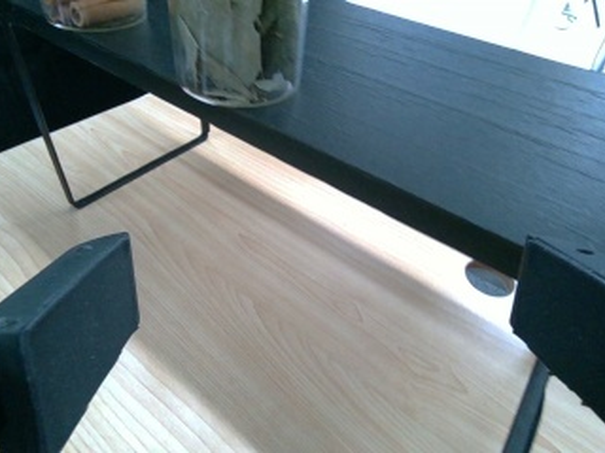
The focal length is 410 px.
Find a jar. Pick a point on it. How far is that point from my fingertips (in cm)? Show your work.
Where the fingertips would meet: pixel (319, 249), depth ≈ 11.2 cm
Jar: pixel (235, 36), depth ≈ 18.0 cm
Ahead = object depth - fingertip depth = 18.0 - 11.2 = 6.8 cm
Right of the fingertips ≈ -3.1 cm
Down from the fingertips ≈ -9.0 cm
Distance = √(ahead² + right² + down²) = √(6.8² + (-3.1)² + (-9.0)²) = 11.7 cm
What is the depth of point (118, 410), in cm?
30.0
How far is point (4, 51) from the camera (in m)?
1.077
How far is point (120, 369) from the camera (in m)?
0.322
